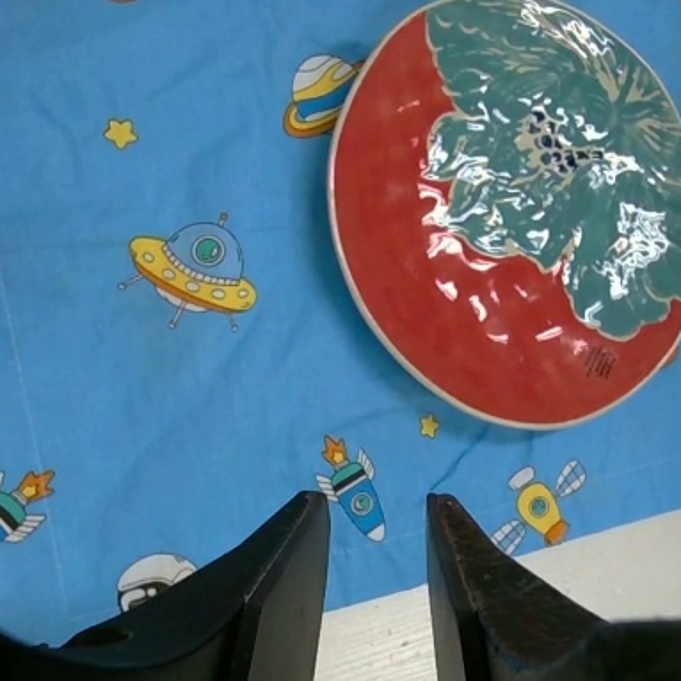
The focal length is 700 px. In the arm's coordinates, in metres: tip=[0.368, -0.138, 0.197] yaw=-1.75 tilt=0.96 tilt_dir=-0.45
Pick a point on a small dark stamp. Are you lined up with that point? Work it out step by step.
Small dark stamp: at (603, 361)
Spot straight below the gripper: (245, 474)
Gap right in the image ≈ 0.185 m
Gap up in the image ≈ 0.057 m
Image right, in the arm's axes = (cos(yaw), sin(yaw)) = (cos(-1.75), sin(-1.75)) = (-0.178, -0.984)
Image up, in the arm's axes = (-sin(yaw), cos(yaw)) = (0.984, -0.178)
Move = gap right · image right + gap up · image up = 0.185 · (-0.178, -0.984) + 0.057 · (0.984, -0.178) = (0.023, -0.192) m
Target = tip + move = (0.368, -0.138) + (0.023, -0.192) = (0.391, -0.330) m
Distance to move = √(0.023² + (-0.192)²) = 0.193 m
Lined up (within 0.02 m)? 0.193 ≥ 0.02, so no
